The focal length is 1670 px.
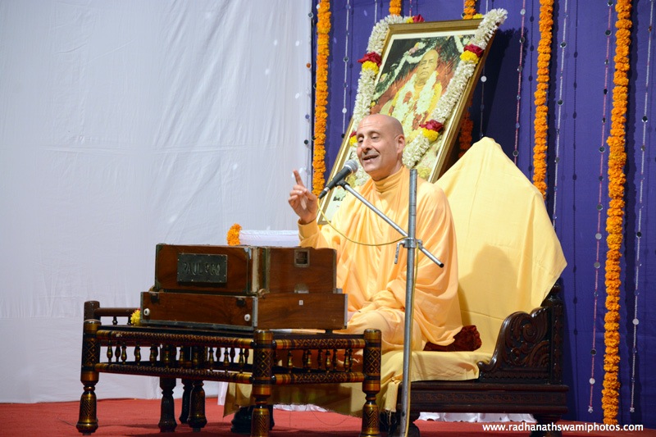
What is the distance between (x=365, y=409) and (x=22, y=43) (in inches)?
210

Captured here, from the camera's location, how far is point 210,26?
12.1 metres

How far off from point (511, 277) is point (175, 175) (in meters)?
4.12

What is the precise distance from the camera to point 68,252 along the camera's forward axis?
11047 mm

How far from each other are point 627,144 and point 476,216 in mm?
1456

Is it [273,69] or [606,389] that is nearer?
[606,389]

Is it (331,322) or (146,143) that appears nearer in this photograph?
(331,322)

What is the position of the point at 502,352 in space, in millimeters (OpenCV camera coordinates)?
(762, 585, 7314)

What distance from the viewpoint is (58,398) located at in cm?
1078

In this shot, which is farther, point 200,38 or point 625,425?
point 200,38

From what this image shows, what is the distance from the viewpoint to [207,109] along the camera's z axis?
12.0 metres

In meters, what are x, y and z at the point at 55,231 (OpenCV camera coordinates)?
(-1.79, 0.09, 10.97)

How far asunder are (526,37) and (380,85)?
132 centimetres

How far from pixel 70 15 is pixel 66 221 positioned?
139 centimetres

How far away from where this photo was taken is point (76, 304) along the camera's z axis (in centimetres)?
1107

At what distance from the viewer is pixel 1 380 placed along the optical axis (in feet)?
34.5

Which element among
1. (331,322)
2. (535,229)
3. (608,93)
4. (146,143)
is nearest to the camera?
(331,322)

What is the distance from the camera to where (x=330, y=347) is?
6351 mm

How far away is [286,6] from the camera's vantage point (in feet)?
41.5

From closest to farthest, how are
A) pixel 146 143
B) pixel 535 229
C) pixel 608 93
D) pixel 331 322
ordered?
pixel 331 322 → pixel 535 229 → pixel 608 93 → pixel 146 143

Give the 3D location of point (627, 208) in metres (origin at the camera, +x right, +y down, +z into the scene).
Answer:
(1.71, -0.06, 9.54)

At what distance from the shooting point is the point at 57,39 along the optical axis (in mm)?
11107

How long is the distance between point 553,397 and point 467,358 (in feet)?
1.44
